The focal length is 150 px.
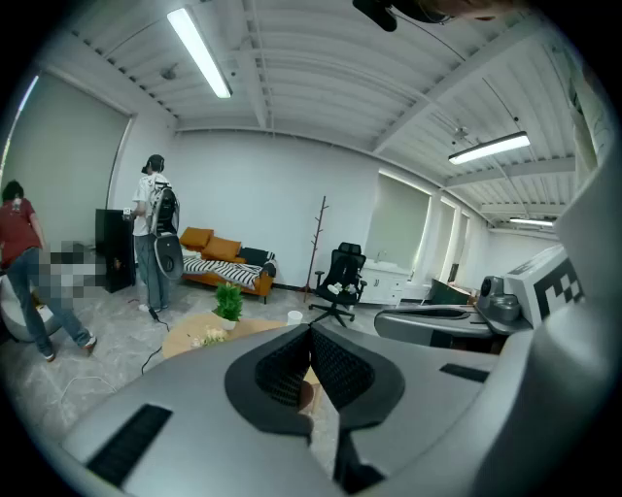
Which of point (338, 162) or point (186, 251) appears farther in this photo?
point (338, 162)

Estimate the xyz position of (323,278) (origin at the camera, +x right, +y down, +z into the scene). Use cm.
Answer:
(19.7, 44.3, 249.4)

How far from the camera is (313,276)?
2.484 metres

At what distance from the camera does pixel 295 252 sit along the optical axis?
2.412 meters

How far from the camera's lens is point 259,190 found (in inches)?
86.39

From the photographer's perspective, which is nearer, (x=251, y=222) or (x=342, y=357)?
(x=342, y=357)

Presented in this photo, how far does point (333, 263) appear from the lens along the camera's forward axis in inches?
82.65

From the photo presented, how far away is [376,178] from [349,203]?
72.7cm

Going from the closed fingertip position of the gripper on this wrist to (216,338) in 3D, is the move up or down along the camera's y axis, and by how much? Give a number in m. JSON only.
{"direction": "down", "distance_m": 0.379}

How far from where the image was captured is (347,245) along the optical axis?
2.173 m

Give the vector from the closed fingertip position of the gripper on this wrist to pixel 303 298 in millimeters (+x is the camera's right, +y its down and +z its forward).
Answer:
(-138, 696, 2209)

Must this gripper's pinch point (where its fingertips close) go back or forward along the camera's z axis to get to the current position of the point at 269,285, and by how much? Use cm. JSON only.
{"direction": "forward", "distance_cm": 196.1}

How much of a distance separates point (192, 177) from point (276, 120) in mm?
1726

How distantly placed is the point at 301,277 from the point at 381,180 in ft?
7.510

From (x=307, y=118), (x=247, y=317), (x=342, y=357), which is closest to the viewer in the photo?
(x=342, y=357)

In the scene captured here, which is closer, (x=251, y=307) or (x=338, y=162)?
(x=251, y=307)

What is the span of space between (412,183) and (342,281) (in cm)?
246.0

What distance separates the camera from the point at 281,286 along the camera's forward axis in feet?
8.133

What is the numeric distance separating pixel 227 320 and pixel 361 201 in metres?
2.459

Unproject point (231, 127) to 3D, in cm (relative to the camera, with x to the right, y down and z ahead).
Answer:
(-133.9, -210.1, 183.5)

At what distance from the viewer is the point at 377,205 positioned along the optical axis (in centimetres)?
244.8

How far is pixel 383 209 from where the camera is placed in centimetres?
247.4

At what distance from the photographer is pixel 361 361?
0.062 metres

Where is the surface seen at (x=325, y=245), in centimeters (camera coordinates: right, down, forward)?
(22.3, -12.2, 242.4)

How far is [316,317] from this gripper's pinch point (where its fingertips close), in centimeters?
191.4

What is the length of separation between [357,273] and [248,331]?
147.0cm

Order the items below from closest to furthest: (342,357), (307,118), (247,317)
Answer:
(342,357)
(247,317)
(307,118)
